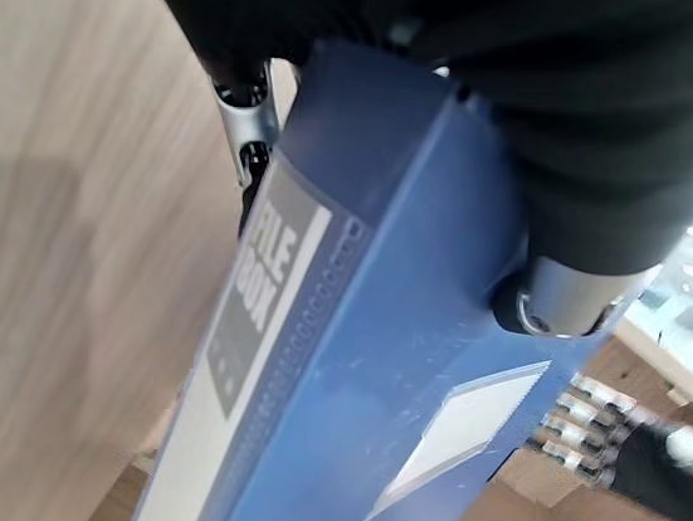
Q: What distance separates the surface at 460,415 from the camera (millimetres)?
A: It's about 142 millimetres away.
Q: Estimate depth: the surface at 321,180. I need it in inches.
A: The camera is 3.4 inches from the surface at 321,180.
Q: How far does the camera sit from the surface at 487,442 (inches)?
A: Looks like 7.0 inches.
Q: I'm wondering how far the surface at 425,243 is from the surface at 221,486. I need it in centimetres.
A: The distance is about 8.1 centimetres.
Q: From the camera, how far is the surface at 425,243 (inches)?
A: It's 3.3 inches away.
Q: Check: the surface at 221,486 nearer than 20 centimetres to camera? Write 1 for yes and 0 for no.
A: 1
